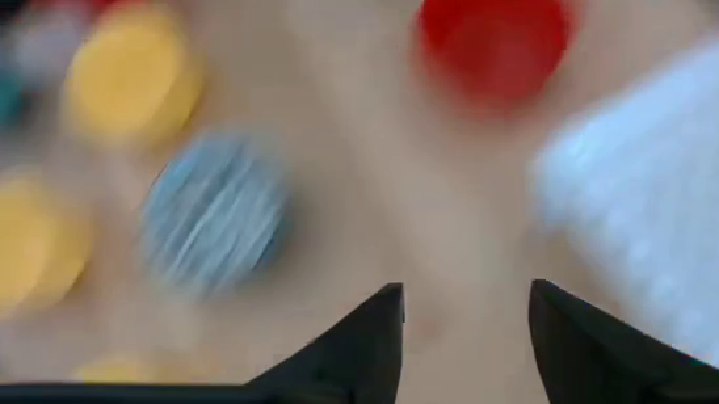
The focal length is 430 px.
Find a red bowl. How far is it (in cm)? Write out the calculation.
Location: (496, 30)
Edge pixels: (421, 47), (567, 47)
Span in pixels = 567 - 421 = 146 px
Real span: about 11.8 cm
Distance = focal length * real span / span in pixels = 430 * 11.8 / 146 = 34.8 cm
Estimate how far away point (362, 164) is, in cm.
35.7
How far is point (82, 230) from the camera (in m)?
0.398
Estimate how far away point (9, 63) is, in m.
0.447
